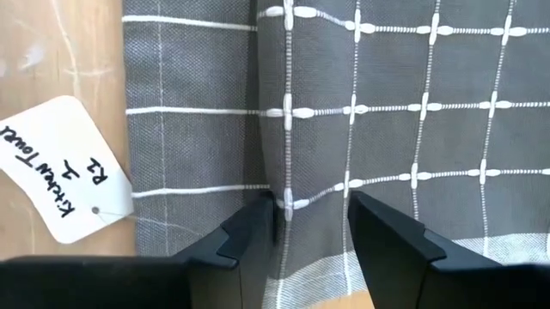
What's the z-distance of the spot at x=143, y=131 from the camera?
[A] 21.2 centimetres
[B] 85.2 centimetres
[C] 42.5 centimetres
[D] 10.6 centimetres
[D] 10.6 centimetres
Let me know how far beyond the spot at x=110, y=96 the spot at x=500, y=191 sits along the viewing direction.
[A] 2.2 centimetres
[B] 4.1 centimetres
[B] 4.1 centimetres
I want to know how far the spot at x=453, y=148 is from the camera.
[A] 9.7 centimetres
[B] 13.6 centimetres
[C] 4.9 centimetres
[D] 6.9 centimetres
[B] 13.6 centimetres
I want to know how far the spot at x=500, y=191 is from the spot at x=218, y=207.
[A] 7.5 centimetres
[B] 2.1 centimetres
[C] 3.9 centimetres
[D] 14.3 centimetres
[D] 14.3 centimetres
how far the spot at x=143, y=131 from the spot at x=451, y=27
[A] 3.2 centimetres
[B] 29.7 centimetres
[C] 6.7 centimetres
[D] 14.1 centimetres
[D] 14.1 centimetres
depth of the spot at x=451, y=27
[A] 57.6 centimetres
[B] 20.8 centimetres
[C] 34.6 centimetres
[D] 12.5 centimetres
[D] 12.5 centimetres
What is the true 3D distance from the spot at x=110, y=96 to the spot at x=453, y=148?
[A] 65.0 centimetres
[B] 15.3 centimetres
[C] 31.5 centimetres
[B] 15.3 centimetres
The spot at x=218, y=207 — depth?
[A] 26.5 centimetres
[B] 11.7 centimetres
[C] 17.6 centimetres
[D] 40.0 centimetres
[B] 11.7 centimetres
